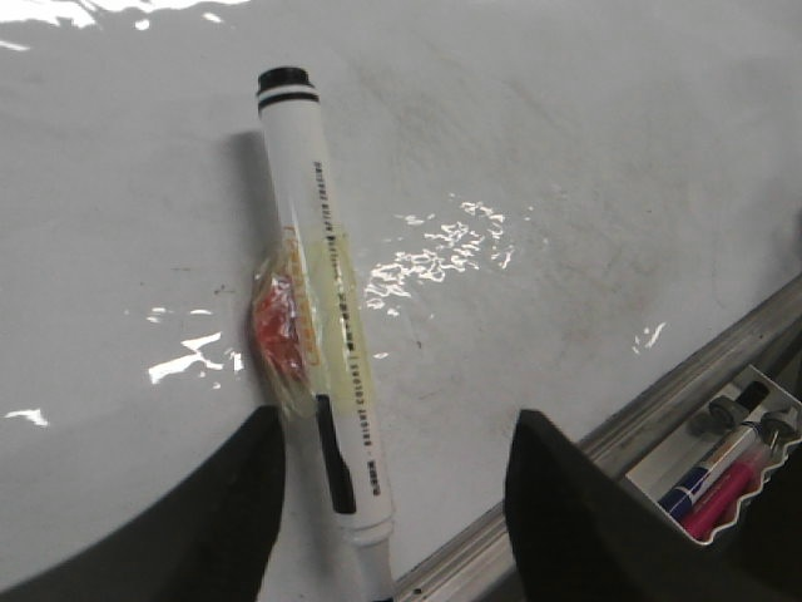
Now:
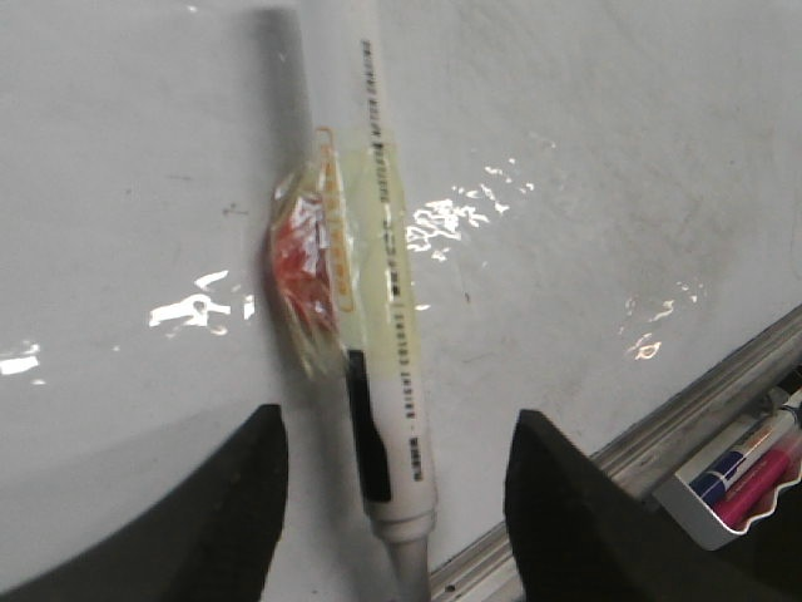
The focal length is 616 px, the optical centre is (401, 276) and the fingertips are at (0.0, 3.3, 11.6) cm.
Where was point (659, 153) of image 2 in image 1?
[581, 210]
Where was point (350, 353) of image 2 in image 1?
[318, 397]
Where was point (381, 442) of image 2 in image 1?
[345, 466]
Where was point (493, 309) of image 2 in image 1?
[441, 352]
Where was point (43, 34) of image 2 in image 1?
[75, 172]
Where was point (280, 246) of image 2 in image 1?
[260, 316]
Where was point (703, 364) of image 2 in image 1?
[637, 387]
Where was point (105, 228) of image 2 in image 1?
[126, 313]
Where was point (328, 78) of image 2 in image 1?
[291, 188]
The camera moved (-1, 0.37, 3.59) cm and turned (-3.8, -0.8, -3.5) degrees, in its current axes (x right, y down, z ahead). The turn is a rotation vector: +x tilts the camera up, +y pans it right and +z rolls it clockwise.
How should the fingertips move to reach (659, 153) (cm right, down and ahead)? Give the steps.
Same point in image 1: (581, 210)
Lens distortion: small
With the camera's turn undone = (581, 210) rotated by (3.8, 0.8, 3.5) degrees = (597, 180)
Shift in x = 597 - 659 = -62 px
Pixels from centre = 597 - 401 = 196 px
Depth = (focal length * move right - pixels from centre * move ahead) / shift = (616 * (-1) - 196 * 3.59) / (-62) = (-616 - 703.64) / (-62) = -1319.64 / (-62) = 21.3 cm
Right of the camera = (x - centre x) * depth / focal length = (659 - 401) * 21.3 / 616 = 8.9 cm
Down from the camera = (y - centre y) * depth / focal length = (153 - 276) * 21.3 / 616 = -4.3 cm
From the fingertips = (right, down, depth) - fingertips = (8.9, -4.3, 21.3) - (0.0, 3.3, 11.6) = (8.9, -7.6, 9.7) cm
Would the fingertips close on that exact spot? no
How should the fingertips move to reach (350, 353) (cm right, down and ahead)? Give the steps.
Same point in image 1: (318, 397)
Lens distortion: small
With the camera's turn undone = (318, 397) rotated by (3.8, 0.8, 3.5) degrees = (322, 350)
Shift in x = 322 - 350 = -28 px
Pixels from centre = 322 - 401 = -79 px
Depth = (focal length * move right - pixels from centre * move ahead) / shift = (616 * (-1) - (-79) * 3.59) / (-28) = (-616 - (-283.61)) / (-28) = -332.39 / (-28) = 11.9 cm
Right of the camera = (x - centre x) * depth / focal length = (350 - 401) * 11.9 / 616 = -1.0 cm
Down from the camera = (y - centre y) * depth / focal length = (353 - 276) * 11.9 / 616 = 1.5 cm
From the fingertips = (right, down, depth) - fingertips = (-1.0, 1.5, 11.9) - (0.0, 3.3, 11.6) = (-1.0, -1.8, 0.3) cm
Would the fingertips close on that exact spot? maybe
